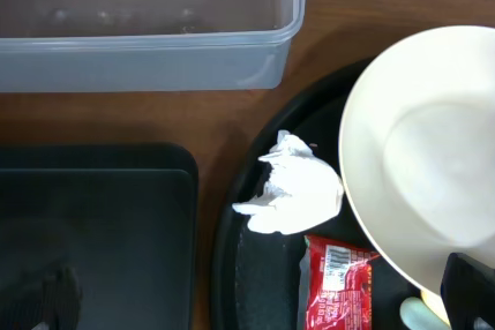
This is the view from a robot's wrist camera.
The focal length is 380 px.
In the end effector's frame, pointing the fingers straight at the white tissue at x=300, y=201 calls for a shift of 2.5 centimetres to the right and 7.7 centimetres down.
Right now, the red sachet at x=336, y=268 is 18.4 centimetres from the gripper tips.
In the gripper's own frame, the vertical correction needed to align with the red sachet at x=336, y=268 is 12.2 centimetres down.
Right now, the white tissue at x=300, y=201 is 16.6 centimetres from the gripper tips.
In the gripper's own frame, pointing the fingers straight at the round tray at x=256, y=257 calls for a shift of 0.5 centimetres to the left and 12.7 centimetres down.
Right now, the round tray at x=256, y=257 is 19.1 centimetres from the gripper tips.
